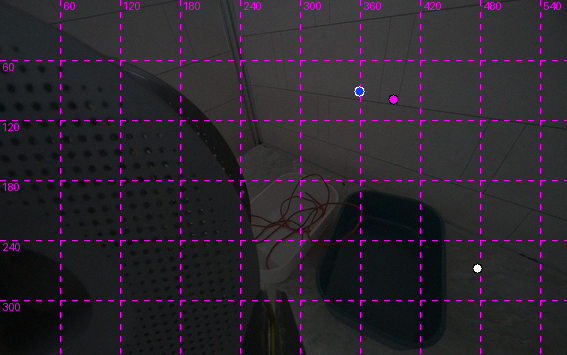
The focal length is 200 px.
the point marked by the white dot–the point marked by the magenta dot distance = 31.4 centimetres
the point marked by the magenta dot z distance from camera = 39.1 centimetres
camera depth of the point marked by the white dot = 33.6 centimetres
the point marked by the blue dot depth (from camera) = 43.4 centimetres
